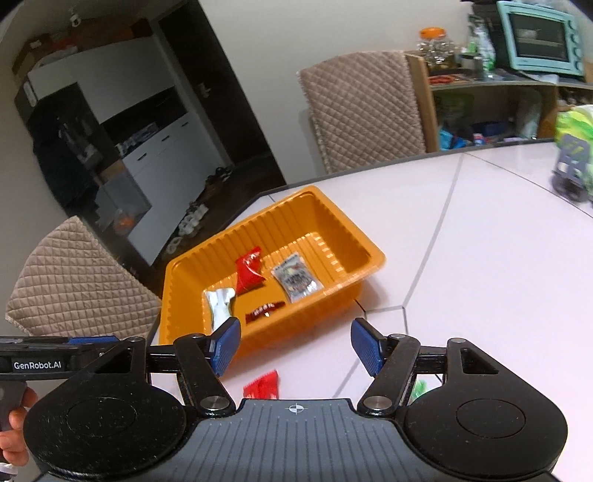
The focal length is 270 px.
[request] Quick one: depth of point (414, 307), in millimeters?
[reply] roughly 287 millimeters
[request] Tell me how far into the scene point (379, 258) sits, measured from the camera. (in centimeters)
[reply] roughly 26.9 centimeters
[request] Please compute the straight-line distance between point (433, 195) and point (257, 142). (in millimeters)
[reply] roughly 2847 millimeters
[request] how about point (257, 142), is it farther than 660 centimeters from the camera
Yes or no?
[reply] no
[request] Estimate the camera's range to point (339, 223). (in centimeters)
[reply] roughly 33.9 centimeters
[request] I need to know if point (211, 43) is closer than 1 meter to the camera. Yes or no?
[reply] no
